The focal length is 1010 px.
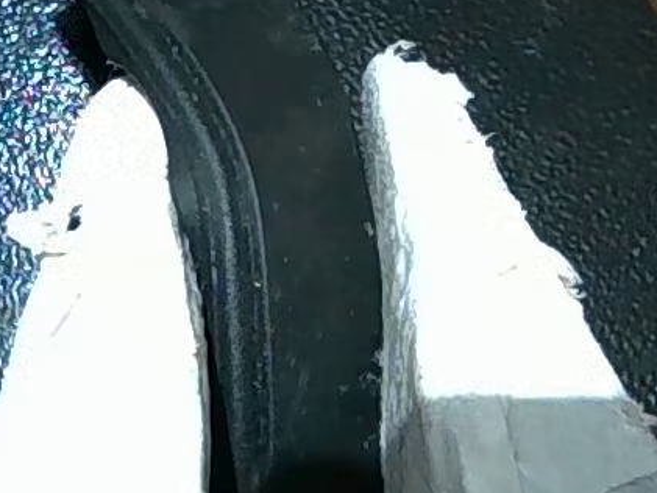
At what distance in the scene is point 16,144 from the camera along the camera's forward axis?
0.126 meters

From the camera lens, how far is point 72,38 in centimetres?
13.0

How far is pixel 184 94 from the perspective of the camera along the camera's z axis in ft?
0.357

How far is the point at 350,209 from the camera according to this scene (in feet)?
0.350

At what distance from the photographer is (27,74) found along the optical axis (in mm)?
129

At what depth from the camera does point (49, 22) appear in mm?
130

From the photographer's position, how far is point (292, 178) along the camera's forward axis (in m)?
0.106
